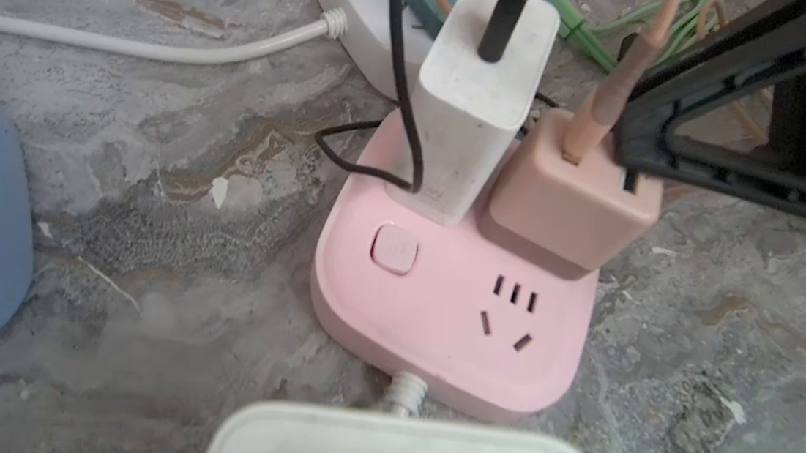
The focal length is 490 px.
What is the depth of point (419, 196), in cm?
17.0
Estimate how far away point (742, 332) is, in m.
0.217
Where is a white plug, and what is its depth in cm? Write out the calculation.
Location: (471, 96)
Edges: (419, 75), (520, 126)
Size in pixels = √((520 − 419)² + (126 − 75)²) = 113 px
Real size ≈ 3.0 cm
Depth = focal length × real size / size in pixels = 490 × 3.0 / 113 = 13.0 cm
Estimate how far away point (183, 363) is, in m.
0.170
